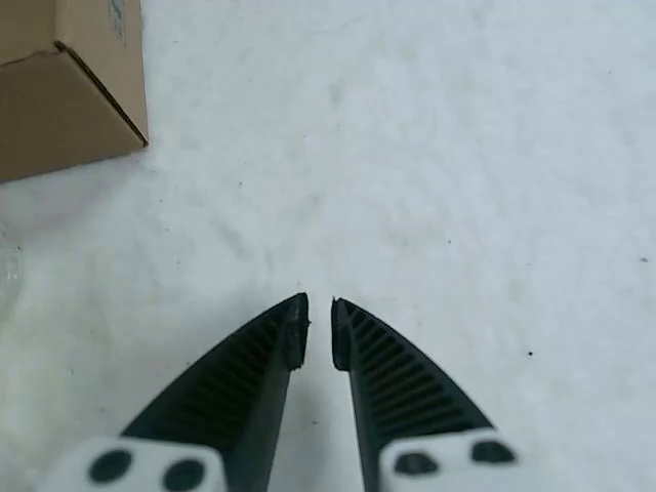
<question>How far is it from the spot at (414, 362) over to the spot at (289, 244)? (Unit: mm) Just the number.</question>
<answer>77</answer>
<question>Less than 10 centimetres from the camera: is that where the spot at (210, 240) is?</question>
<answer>No</answer>
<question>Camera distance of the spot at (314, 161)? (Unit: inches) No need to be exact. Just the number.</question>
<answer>7</answer>
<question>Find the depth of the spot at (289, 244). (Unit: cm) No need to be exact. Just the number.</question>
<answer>17</answer>
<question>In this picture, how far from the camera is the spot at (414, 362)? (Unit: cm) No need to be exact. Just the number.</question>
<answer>11</answer>
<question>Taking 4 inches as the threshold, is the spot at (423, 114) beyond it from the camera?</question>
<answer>Yes</answer>
